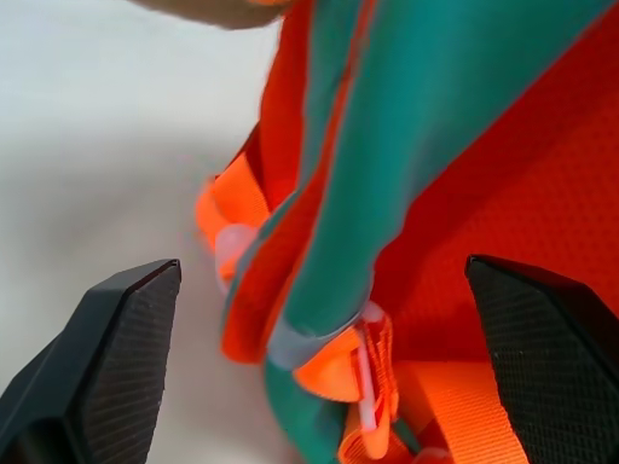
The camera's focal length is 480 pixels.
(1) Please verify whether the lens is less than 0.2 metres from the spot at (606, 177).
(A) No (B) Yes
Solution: (B) Yes
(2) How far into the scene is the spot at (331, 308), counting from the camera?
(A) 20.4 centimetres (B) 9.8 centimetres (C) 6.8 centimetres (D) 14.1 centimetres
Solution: (B) 9.8 centimetres
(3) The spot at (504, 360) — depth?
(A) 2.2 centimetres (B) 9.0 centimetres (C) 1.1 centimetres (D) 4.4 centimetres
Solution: (B) 9.0 centimetres
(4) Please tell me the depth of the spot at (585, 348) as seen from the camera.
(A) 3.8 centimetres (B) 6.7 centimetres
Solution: (B) 6.7 centimetres
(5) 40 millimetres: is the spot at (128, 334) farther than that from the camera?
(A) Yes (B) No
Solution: (A) Yes
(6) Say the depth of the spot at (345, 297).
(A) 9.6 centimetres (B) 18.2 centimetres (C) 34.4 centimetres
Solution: (A) 9.6 centimetres
